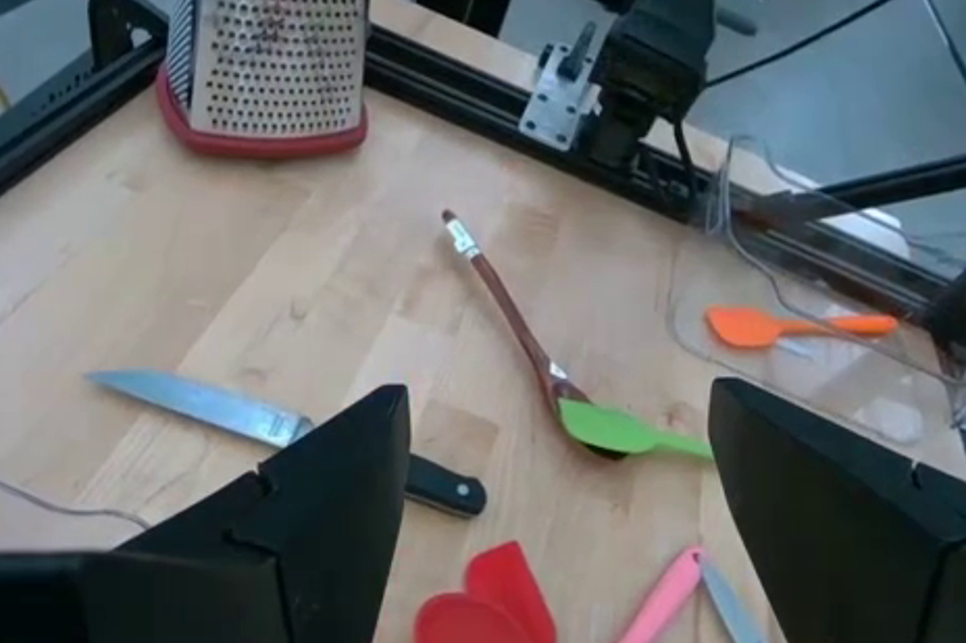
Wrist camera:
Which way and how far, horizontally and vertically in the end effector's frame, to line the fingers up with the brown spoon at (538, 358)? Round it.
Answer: right: 2 cm; down: 15 cm
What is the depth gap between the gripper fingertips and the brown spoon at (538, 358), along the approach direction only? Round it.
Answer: 32 cm
